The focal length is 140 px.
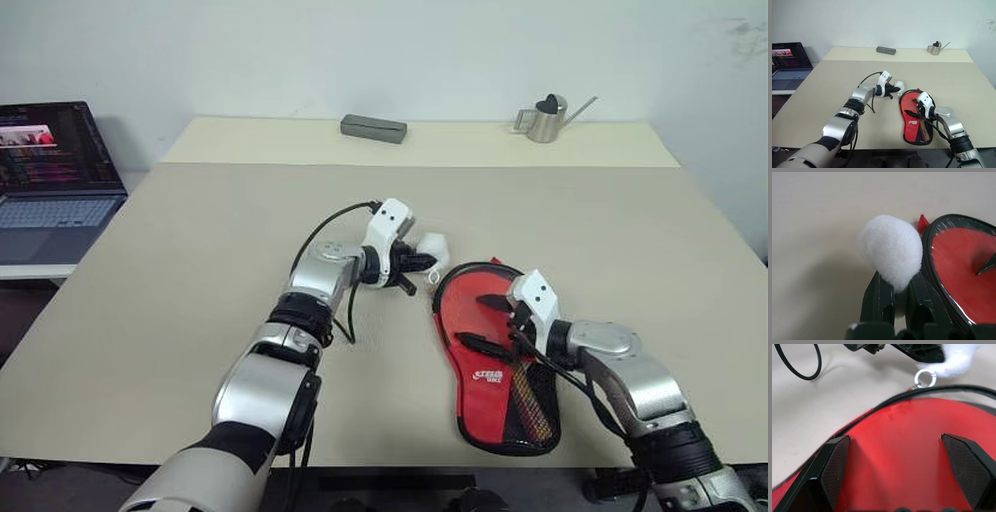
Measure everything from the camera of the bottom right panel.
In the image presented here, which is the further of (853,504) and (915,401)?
(915,401)

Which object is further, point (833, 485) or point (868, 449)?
point (868, 449)

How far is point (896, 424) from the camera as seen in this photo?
0.112 metres

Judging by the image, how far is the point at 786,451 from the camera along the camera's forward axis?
0.141 m

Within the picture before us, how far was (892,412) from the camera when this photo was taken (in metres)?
0.118

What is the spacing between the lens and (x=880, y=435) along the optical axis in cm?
10.7

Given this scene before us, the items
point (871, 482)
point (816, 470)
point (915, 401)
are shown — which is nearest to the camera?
point (816, 470)

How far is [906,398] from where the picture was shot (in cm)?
12.9

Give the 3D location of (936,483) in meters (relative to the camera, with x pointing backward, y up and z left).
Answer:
(-0.087, -0.035, -0.034)

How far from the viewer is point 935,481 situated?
8.8 cm

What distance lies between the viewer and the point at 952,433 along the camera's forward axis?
105mm

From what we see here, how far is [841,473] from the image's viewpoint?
0.081m

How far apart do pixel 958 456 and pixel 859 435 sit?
0.070m

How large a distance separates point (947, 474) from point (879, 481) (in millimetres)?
45

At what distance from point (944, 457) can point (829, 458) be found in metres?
0.076

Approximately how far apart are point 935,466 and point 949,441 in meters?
0.019

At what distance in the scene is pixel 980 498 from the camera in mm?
64

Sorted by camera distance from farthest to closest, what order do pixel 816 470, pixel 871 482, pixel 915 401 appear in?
pixel 915 401
pixel 871 482
pixel 816 470

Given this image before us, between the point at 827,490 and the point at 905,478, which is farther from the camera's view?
the point at 905,478

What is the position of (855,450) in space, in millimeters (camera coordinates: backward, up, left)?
(-102, -16, 20)

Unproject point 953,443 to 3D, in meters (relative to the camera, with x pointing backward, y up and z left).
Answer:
(-0.087, -0.010, -0.045)

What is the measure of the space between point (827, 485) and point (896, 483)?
0.138ft

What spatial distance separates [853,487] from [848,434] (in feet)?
0.122
